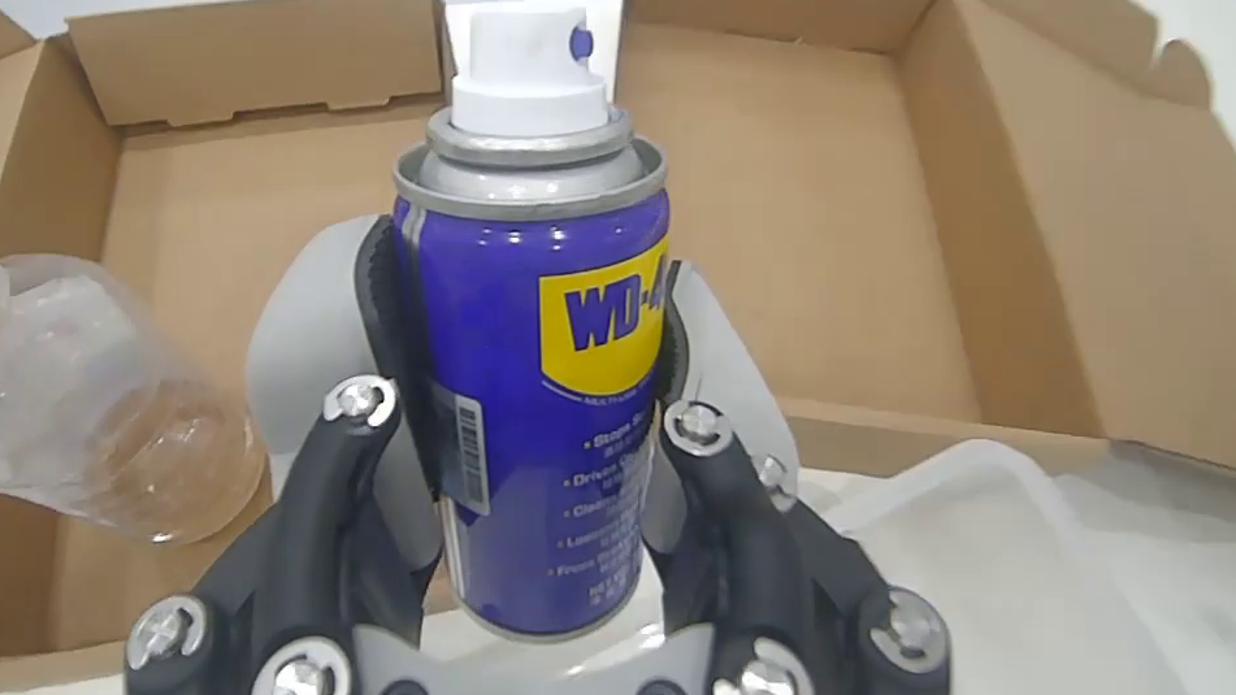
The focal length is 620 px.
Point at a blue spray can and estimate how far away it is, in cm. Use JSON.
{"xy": [529, 213], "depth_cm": 9.3}
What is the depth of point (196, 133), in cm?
37.9
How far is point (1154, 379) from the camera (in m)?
0.265
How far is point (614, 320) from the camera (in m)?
0.101
